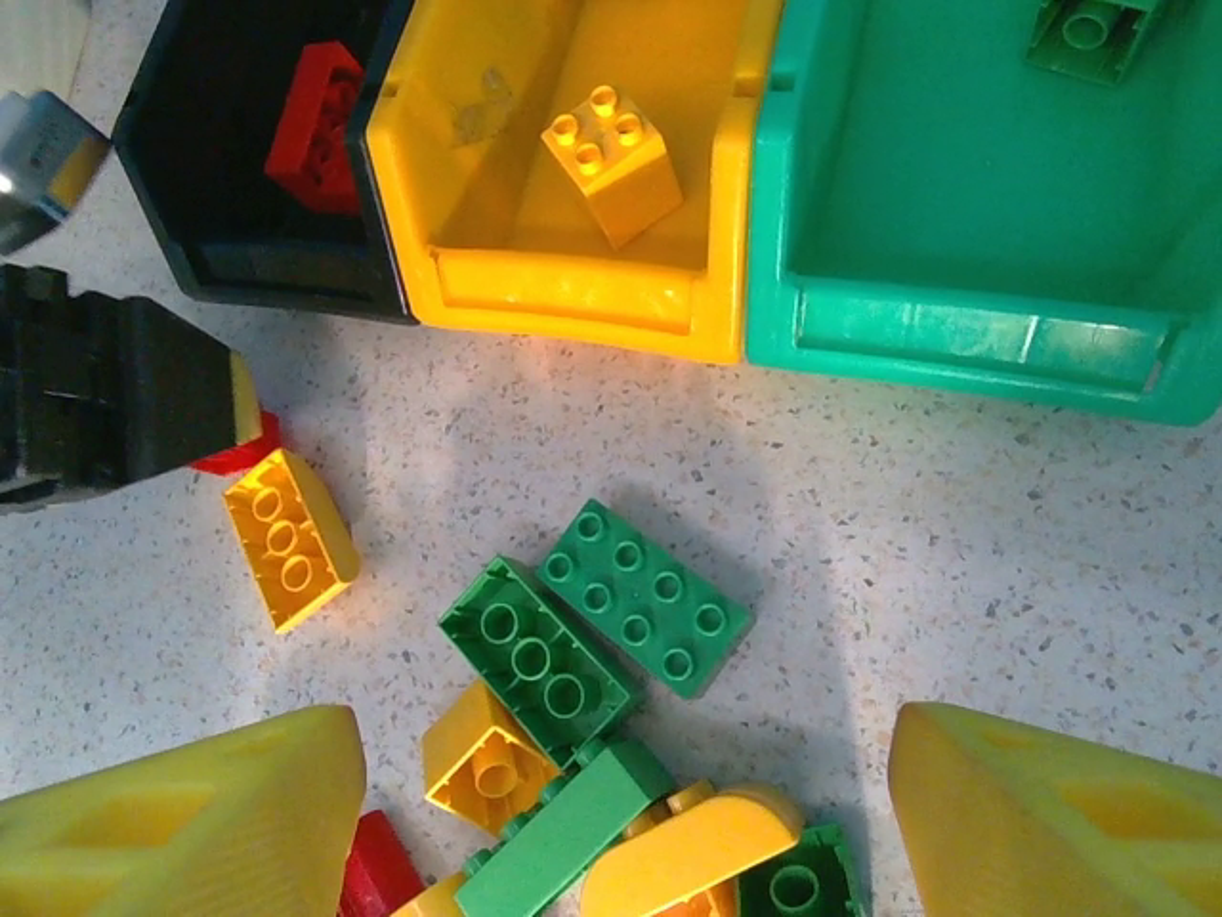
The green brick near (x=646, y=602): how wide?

3.2 cm

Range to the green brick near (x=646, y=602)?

22.9 cm

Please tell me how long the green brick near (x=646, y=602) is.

6.4 cm

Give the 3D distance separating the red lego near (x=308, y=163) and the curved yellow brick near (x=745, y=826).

29.7 cm

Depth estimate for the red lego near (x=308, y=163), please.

31.0 cm

